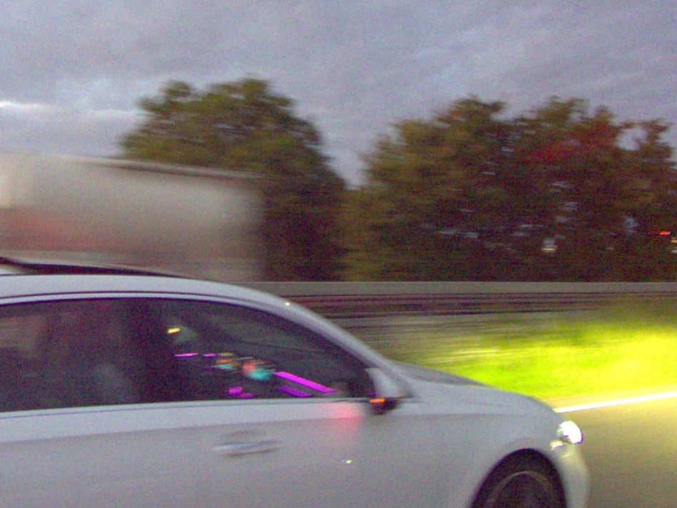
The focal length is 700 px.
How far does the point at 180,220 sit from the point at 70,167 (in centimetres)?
265

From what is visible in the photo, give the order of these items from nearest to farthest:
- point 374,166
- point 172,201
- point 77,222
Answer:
point 77,222
point 172,201
point 374,166

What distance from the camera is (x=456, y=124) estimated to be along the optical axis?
105ft

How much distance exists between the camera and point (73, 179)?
14.0m

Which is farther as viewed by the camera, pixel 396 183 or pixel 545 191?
pixel 545 191

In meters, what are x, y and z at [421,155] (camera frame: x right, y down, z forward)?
(3.09, -3.69, 28.14)

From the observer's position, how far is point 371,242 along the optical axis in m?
28.7

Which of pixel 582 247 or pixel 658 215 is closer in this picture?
pixel 582 247

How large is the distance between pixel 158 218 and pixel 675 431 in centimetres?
1096

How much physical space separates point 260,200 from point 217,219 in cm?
131

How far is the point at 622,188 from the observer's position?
3504 centimetres

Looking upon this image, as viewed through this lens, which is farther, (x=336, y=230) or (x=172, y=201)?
(x=336, y=230)

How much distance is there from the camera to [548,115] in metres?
35.9

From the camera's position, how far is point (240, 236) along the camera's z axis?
1640 centimetres

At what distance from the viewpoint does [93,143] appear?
47.1ft

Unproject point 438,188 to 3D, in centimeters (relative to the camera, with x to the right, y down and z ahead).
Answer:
(376, -245, 2819)

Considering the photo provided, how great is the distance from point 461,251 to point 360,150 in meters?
5.96

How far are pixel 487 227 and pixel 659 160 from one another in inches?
470

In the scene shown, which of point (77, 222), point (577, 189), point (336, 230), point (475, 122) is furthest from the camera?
point (577, 189)

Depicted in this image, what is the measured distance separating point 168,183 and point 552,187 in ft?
86.7

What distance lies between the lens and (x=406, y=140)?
2898 cm

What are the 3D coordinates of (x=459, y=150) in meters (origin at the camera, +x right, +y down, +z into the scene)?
(4.90, -4.13, 30.36)

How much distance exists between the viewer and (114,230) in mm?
14429
